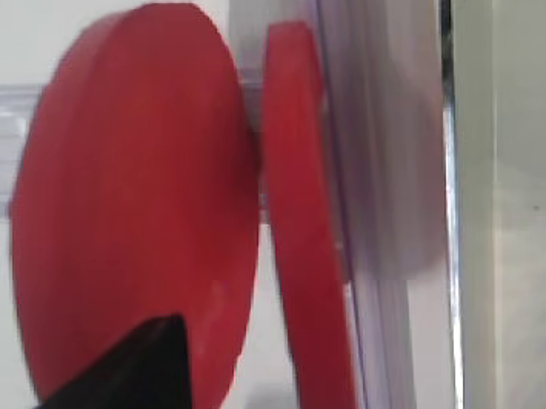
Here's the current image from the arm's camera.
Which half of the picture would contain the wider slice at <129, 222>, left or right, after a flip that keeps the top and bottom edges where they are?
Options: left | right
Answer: right
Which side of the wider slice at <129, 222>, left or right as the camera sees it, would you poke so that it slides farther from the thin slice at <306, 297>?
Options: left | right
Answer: right
